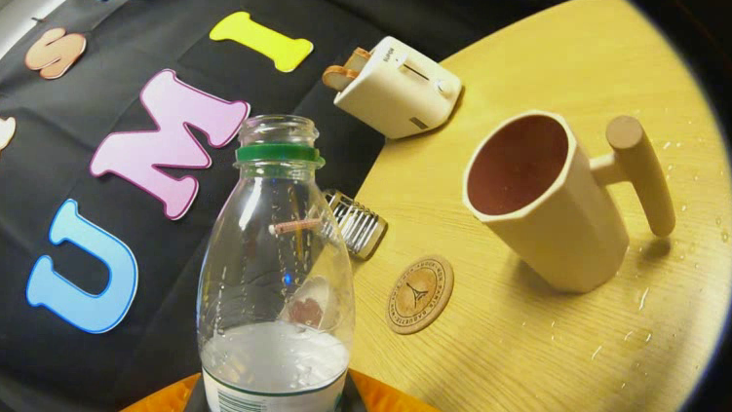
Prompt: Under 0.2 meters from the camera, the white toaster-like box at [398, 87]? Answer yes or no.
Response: No

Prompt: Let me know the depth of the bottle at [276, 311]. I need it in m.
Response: 0.093 meters

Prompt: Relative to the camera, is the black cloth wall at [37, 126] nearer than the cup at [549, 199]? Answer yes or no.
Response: No

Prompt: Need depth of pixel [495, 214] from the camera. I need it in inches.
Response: 7.0 inches

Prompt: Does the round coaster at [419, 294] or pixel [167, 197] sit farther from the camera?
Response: Pixel [167, 197]

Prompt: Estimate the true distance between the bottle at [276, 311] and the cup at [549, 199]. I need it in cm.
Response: 13.0 centimeters

